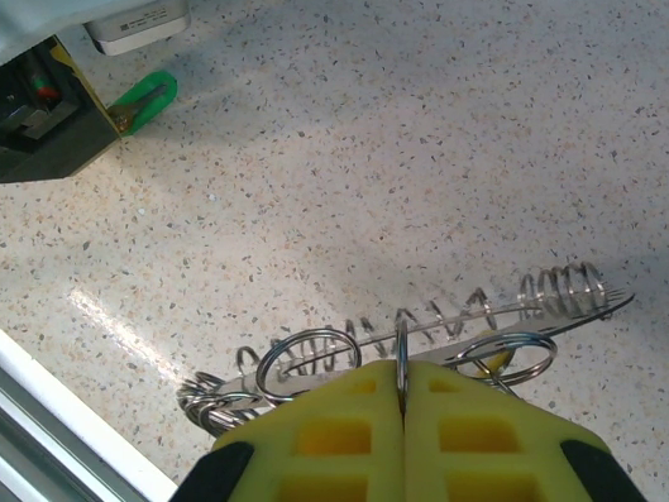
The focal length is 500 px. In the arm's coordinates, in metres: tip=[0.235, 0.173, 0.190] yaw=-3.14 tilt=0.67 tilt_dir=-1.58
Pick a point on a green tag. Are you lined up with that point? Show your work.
Green tag: at (143, 97)
Where the gripper would land, going straight down: (401, 335)
Error right in the image ~ -0.150 m
Error up in the image ~ 0.134 m
Image right, in the arm's axes = (cos(yaw), sin(yaw)) = (cos(-3.14), sin(-3.14)) = (-1.000, -0.002)
Image up, in the arm's axes = (-sin(yaw), cos(yaw)) = (0.002, -1.000)
Move = error right * image right + error up * image up = -0.150 * (-1.000, -0.002) + 0.134 * (0.002, -1.000) = (0.150, -0.134) m
Target = tip + move = (0.235, 0.173) + (0.150, -0.134) = (0.385, 0.039) m
Distance to move = sqrt(0.150**2 + (-0.134)**2) = 0.201 m
Lined up (within 0.02 m)? 0.201 >= 0.02, so no
